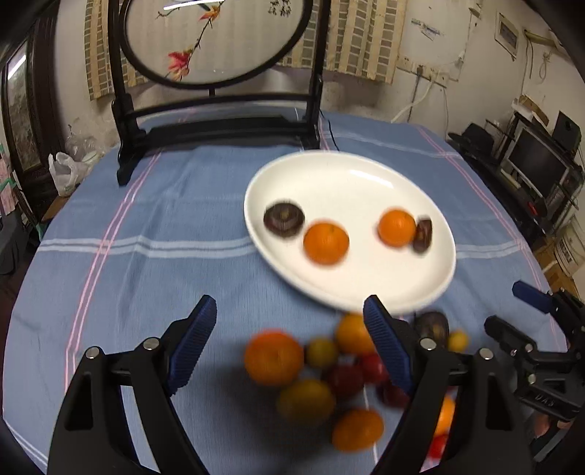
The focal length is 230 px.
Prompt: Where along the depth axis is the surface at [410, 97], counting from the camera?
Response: 0.854 meters

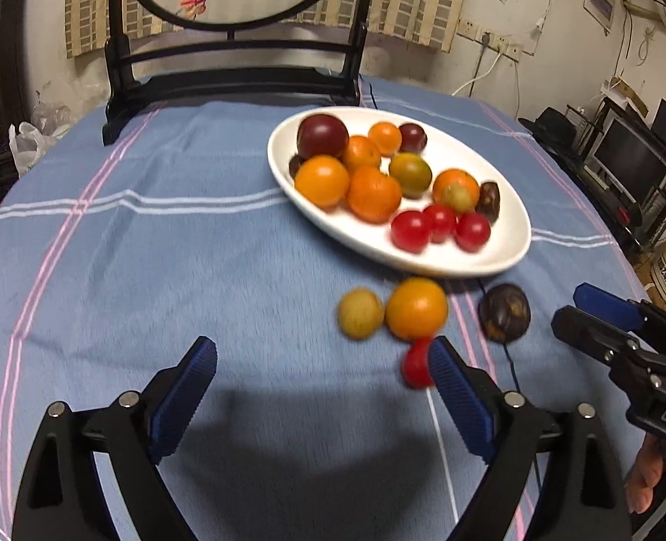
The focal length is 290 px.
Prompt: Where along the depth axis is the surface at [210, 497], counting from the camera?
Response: 0.096 meters

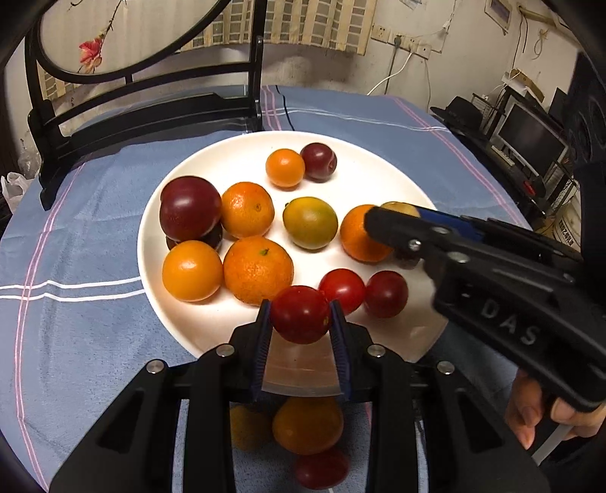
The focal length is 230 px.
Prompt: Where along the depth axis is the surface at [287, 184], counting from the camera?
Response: 0.209 meters

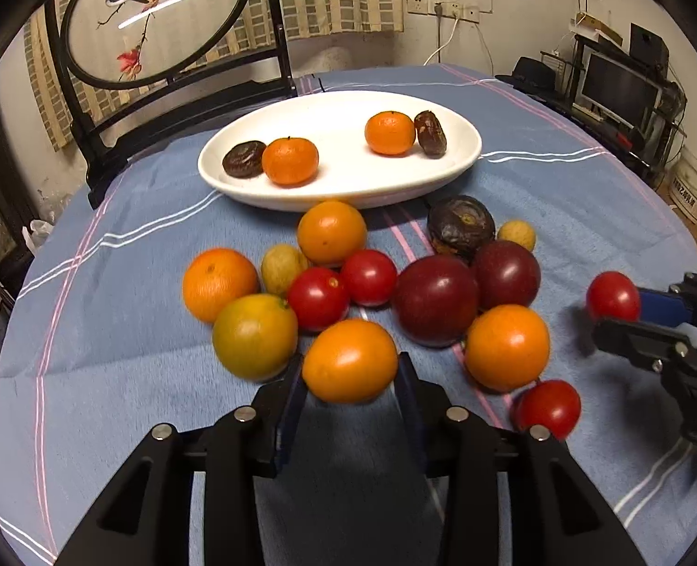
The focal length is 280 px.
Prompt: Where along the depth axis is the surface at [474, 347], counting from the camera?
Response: 0.103 meters

